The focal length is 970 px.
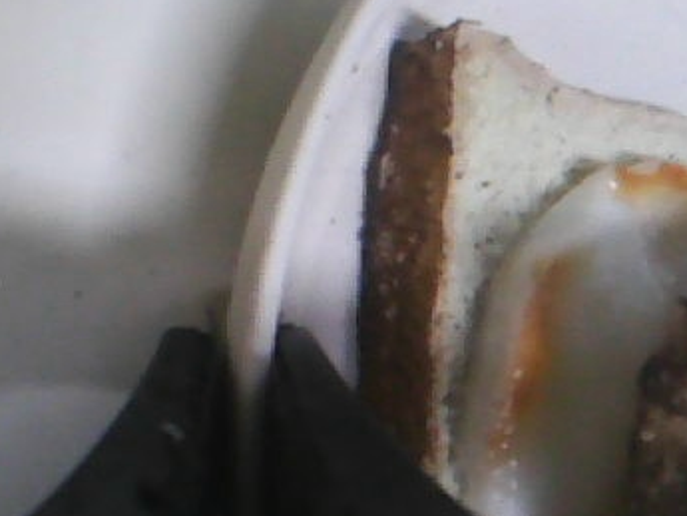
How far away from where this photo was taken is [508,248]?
0.508 feet

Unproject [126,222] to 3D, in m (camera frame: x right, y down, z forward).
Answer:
(-0.031, -0.005, 0.138)

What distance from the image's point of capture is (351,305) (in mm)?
155

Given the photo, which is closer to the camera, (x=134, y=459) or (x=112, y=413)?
(x=134, y=459)

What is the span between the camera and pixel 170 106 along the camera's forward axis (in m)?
0.144

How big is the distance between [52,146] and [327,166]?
0.138 feet

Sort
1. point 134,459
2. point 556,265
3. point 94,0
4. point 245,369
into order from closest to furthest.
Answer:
point 134,459
point 245,369
point 94,0
point 556,265

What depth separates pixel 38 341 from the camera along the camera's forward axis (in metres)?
0.127

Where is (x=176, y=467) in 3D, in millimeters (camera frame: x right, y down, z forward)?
(-15, 19, 88)

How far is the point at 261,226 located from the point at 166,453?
0.119ft

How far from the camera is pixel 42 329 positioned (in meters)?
0.128

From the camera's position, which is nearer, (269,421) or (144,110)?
(269,421)

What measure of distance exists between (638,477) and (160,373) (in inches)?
3.04

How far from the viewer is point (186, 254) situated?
5.73 inches

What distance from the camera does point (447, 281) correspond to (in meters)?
0.146

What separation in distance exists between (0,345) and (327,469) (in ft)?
0.184

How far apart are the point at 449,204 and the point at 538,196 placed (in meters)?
0.020

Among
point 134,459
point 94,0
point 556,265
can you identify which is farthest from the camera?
point 556,265

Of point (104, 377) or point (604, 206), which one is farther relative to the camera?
point (604, 206)

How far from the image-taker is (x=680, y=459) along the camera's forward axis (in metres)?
0.145

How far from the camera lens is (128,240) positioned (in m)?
0.138

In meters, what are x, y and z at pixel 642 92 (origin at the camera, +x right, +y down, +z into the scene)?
(0.062, -0.035, 0.212)

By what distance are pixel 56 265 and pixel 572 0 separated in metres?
0.115
